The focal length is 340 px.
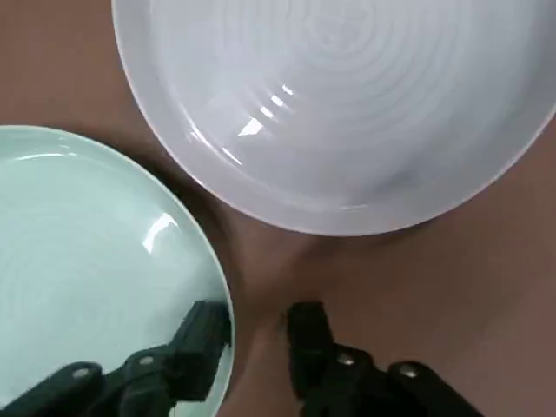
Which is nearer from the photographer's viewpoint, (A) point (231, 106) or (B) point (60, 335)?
(A) point (231, 106)

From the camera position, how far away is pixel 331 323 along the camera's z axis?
6.60 inches

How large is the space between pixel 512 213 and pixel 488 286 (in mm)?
37

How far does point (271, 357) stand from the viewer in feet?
0.56

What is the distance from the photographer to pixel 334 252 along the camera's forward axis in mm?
163

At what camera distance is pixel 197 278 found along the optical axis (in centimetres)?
16.6

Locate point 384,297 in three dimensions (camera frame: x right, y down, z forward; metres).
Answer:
(0.051, 0.042, 0.165)

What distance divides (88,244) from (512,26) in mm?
220

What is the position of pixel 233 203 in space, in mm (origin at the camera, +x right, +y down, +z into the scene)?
(-20, -4, 143)

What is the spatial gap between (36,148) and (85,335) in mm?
98

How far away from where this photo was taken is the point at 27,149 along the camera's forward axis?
0.16 meters

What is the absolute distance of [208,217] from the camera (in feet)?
0.54

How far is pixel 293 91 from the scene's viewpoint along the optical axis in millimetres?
152

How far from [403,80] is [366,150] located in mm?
35

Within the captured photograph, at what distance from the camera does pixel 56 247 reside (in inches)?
6.70

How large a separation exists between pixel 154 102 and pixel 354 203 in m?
0.10

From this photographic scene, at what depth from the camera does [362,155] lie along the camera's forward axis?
0.506 ft

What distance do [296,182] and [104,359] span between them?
0.14m

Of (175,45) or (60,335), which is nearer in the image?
(175,45)

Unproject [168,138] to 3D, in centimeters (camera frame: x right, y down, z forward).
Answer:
(-4.9, -3.2, 14.7)
